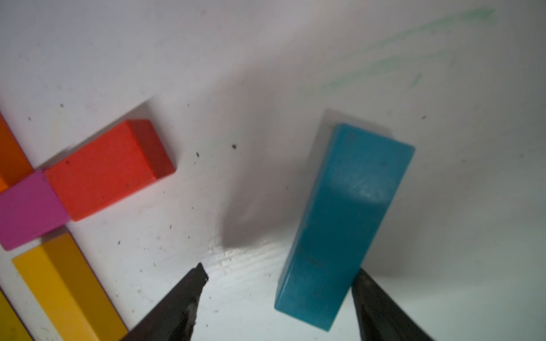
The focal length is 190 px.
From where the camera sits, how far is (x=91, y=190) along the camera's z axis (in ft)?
0.317

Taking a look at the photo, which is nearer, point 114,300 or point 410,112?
point 410,112

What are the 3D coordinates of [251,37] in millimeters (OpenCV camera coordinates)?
(-9, -54, 84)

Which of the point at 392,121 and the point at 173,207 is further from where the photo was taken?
the point at 173,207

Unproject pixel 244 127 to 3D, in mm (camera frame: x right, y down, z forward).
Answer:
(-14, -19, 93)

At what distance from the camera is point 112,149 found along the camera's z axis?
0.295ft

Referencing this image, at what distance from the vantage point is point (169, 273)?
11.9 centimetres

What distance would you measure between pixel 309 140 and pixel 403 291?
0.089 metres

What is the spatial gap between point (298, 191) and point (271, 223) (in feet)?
0.072

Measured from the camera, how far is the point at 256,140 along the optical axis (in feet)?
0.307

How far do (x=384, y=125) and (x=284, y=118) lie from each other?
4.4 centimetres

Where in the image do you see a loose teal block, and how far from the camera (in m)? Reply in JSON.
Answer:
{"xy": [345, 224], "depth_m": 0.081}

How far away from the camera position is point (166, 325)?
7.1 centimetres

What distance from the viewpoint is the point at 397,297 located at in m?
0.101

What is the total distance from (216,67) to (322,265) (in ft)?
0.322

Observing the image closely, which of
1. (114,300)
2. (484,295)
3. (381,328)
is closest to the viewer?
(381,328)

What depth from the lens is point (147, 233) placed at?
4.51 inches

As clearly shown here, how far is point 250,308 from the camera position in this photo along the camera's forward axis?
11.6 cm
